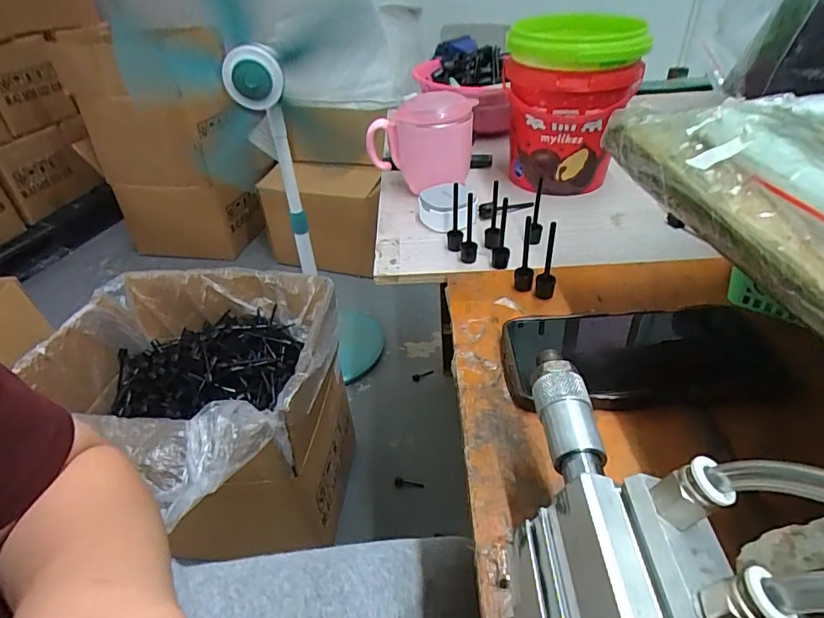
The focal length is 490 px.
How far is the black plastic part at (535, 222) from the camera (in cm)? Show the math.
Edges: (542, 177), (534, 245)
Physical size ≈ 6.2 cm
Apparent size = sqrt((542 - 534)^2 + (245 - 177)^2) = 68 px
Depth = focal length * physical size / apparent size = 490 * 6.2 / 68 = 44.7 cm
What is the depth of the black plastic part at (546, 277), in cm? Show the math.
Edges: (552, 221), (544, 300)
Physical size ≈ 5.9 cm
Apparent size = sqrt((552 - 544)^2 + (300 - 221)^2) = 79 px
Depth = focal length * physical size / apparent size = 490 * 5.9 / 79 = 36.6 cm
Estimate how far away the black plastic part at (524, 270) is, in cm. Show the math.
Edges: (529, 216), (522, 292)
Physical size ≈ 5.9 cm
Apparent size = sqrt((529 - 522)^2 + (292 - 216)^2) = 76 px
Depth = focal length * physical size / apparent size = 490 * 5.9 / 76 = 38.0 cm
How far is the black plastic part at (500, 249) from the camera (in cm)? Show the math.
Edges: (506, 197), (500, 269)
Physical size ≈ 6.2 cm
Apparent size = sqrt((506 - 500)^2 + (269 - 197)^2) = 72 px
Depth = focal length * physical size / apparent size = 490 * 6.2 / 72 = 42.2 cm
